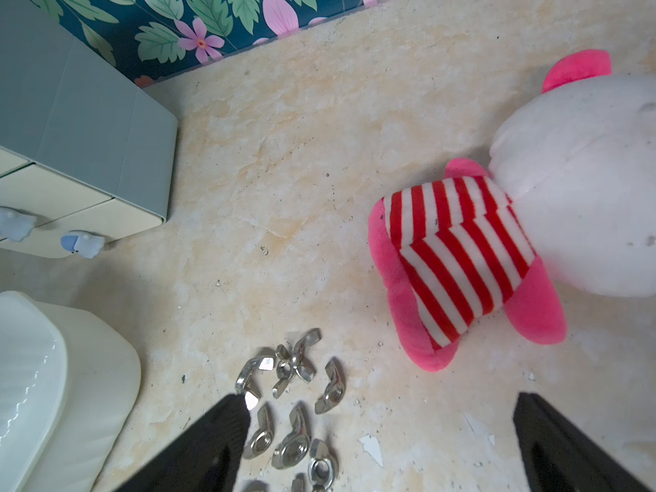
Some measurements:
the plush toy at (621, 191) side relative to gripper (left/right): Right
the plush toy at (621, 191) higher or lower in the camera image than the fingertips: Higher
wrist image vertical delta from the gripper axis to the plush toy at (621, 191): Up 5.4 centimetres
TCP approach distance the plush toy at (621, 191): 5.9 centimetres
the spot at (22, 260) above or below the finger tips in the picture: Above
